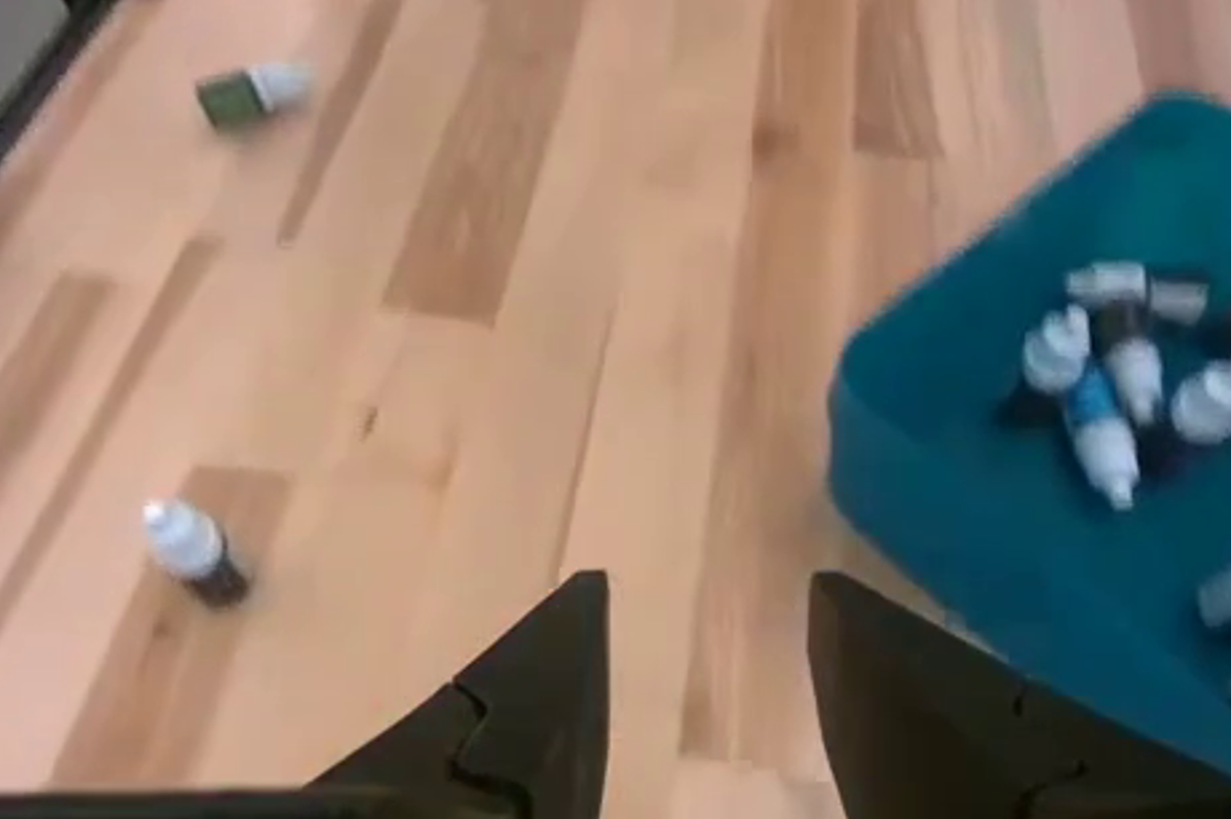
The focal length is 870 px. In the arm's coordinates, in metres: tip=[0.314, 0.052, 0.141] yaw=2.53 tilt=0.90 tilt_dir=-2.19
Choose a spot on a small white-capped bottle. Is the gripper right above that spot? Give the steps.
Small white-capped bottle: pixel (1055, 346)
Where the gripper would land: (654, 808)
Offset right in the image ≈ 0.125 m
Offset up in the image ≈ 0.129 m
Image right, in the arm's axes = (cos(yaw), sin(yaw)) = (cos(2.53), sin(2.53)) = (-0.819, 0.574)
Image up, in the arm's axes = (-sin(yaw), cos(yaw)) = (-0.574, -0.819)
Move = offset right · image right + offset up · image up = 0.125 · (-0.819, 0.574) + 0.129 · (-0.574, -0.819) = (-0.176, -0.034) m
Goal = tip + move = (0.314, 0.052) + (-0.176, -0.034) = (0.138, 0.018) m
Distance to move = √((-0.176)² + (-0.034)²) = 0.179 m
Lined up (within 0.02 m)? 0.179 ≥ 0.02, so no
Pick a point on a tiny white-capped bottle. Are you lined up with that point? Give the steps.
Tiny white-capped bottle: pixel (1101, 437)
Where the gripper would land: (654, 808)
Offset right in the image ≈ 0.145 m
Offset up in the image ≈ 0.110 m
Image right, in the arm's axes = (cos(yaw), sin(yaw)) = (cos(2.53), sin(2.53)) = (-0.819, 0.574)
Image up, in the arm's axes = (-sin(yaw), cos(yaw)) = (-0.574, -0.819)
Move = offset right · image right + offset up · image up = 0.145 · (-0.819, 0.574) + 0.110 · (-0.574, -0.819) = (-0.182, -0.007) m
Goal = tip + move = (0.314, 0.052) + (-0.182, -0.007) = (0.132, 0.045) m
Distance to move = √((-0.182)² + (-0.007)²) = 0.182 m
Lined up (within 0.02 m)? 0.182 ≥ 0.02, so no
